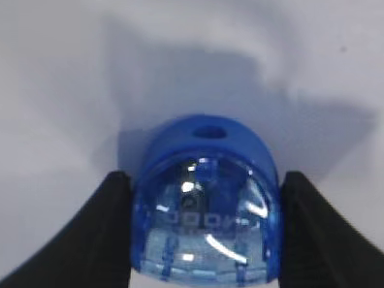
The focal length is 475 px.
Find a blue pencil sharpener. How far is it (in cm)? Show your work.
Location: (207, 206)
Edge pixels: (204, 287), (208, 115)
Span in the image = √((208 - 204)² + (287 - 115)²) = 172 px
Real span ≈ 3.9 cm
Depth = focal length × real span / span in the image = 475 × 3.9 / 172 = 10.8 cm
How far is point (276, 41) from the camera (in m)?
0.112
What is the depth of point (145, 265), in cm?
10.6
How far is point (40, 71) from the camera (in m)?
0.114
